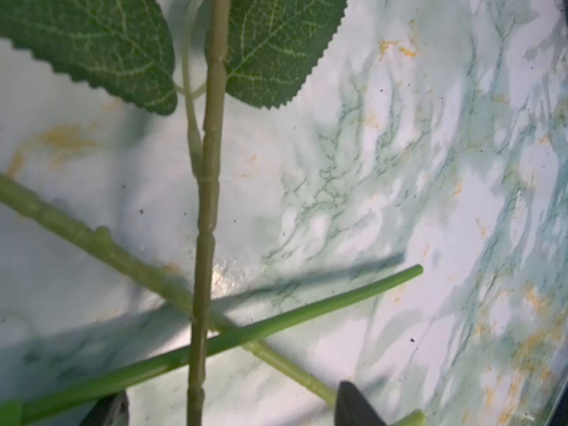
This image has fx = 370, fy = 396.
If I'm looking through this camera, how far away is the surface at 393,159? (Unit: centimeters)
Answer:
17.5 cm
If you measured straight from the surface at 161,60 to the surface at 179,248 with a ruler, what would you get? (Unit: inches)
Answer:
2.0 in
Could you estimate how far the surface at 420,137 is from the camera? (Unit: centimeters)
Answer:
18.8 cm
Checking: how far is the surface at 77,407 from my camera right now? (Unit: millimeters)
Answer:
91 mm
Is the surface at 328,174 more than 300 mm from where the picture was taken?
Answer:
no
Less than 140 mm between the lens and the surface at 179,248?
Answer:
yes
